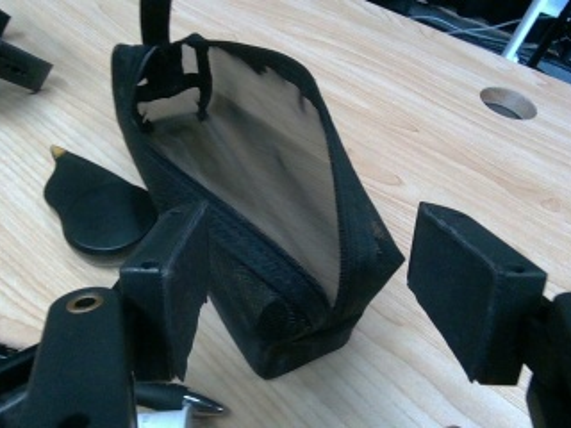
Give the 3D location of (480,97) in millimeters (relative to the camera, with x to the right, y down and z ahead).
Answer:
(182, -109, 366)

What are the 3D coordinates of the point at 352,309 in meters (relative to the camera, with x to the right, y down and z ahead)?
(0.026, 0.037, 0.152)

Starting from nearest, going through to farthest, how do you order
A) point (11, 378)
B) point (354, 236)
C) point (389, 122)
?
point (11, 378), point (354, 236), point (389, 122)

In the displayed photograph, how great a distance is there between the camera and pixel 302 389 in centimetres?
17.4

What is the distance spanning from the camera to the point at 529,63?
3.825 feet

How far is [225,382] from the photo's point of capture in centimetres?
17.2

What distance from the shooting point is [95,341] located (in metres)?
0.057

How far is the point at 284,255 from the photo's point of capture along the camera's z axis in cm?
13.6

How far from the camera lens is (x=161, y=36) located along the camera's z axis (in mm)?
243

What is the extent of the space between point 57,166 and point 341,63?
0.259 meters

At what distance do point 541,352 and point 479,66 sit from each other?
0.395 meters

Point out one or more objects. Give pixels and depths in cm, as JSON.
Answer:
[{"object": "pouch", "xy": [252, 205], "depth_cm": 23.8}]

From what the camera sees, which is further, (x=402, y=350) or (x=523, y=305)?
(x=402, y=350)

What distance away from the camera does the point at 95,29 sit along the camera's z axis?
354 millimetres

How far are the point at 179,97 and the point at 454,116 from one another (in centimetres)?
22.4

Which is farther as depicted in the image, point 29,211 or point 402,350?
point 29,211

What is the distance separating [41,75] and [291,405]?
0.280 metres

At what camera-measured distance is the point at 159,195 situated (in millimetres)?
196
